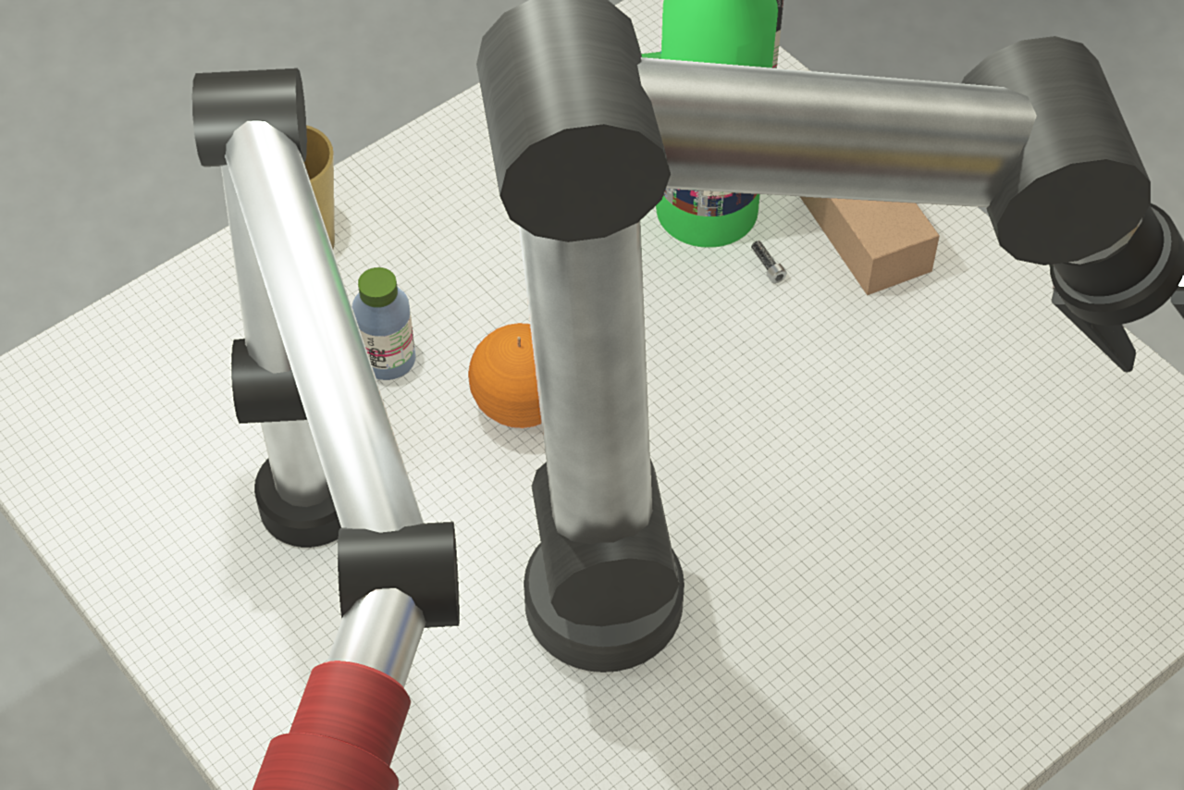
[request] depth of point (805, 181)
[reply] 1.1 meters
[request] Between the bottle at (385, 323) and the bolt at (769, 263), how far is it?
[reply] 0.3 meters
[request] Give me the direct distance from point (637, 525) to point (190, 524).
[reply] 0.4 meters
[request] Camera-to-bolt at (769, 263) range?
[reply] 1.7 meters
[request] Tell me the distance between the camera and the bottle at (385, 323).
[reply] 1.6 meters
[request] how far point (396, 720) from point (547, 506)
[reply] 0.3 meters
